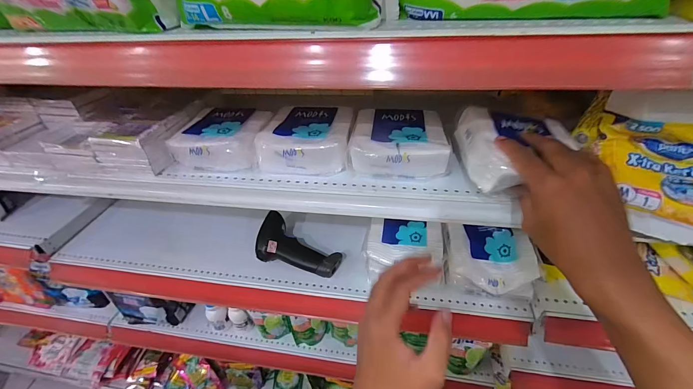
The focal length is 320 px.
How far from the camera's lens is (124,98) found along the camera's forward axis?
1.723 feet

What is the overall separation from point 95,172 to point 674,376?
0.649 meters

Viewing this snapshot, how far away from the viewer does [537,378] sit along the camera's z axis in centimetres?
60.0

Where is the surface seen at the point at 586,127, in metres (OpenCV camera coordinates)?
(0.293, -0.082, 0.388)

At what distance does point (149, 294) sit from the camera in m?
0.678

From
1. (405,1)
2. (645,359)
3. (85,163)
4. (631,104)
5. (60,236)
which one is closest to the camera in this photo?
(645,359)

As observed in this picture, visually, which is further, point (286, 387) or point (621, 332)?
point (286, 387)

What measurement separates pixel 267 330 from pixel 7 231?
1.907ft

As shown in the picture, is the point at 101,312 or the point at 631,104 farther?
the point at 101,312

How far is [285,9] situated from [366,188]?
21.1cm

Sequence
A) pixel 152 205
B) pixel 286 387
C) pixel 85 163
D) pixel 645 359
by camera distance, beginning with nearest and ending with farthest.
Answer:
pixel 645 359, pixel 85 163, pixel 152 205, pixel 286 387

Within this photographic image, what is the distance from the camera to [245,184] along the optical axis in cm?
42.2

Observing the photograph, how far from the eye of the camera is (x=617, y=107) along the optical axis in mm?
346

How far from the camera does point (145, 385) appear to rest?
3.050ft

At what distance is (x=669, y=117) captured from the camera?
0.337 m

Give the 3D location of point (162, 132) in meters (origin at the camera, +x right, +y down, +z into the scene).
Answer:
(-0.257, -0.086, 0.443)

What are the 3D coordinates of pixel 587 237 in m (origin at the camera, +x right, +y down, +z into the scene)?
(0.191, 0.034, 0.251)

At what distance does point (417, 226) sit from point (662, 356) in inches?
12.70

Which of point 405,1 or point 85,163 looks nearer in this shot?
point 405,1

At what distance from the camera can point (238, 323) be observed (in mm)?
726

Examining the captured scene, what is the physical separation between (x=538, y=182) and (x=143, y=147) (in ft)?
1.505

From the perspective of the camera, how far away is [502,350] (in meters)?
0.618

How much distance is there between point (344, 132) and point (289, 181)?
9.9cm
